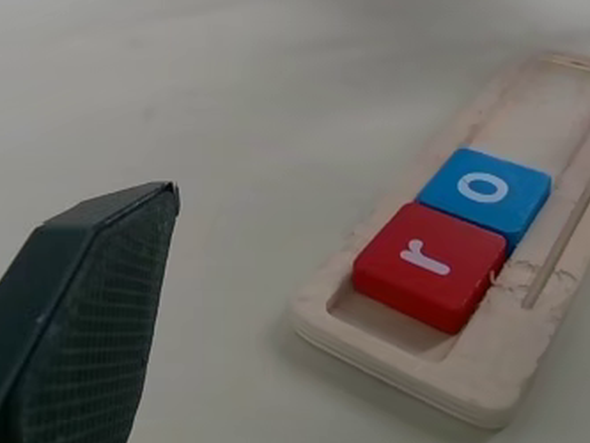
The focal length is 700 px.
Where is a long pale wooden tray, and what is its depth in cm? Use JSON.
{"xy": [566, 116], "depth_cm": 25.6}
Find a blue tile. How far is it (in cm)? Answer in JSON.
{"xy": [482, 190], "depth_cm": 20.6}
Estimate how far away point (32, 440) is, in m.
0.061
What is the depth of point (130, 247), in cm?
8.4
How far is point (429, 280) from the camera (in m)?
0.175
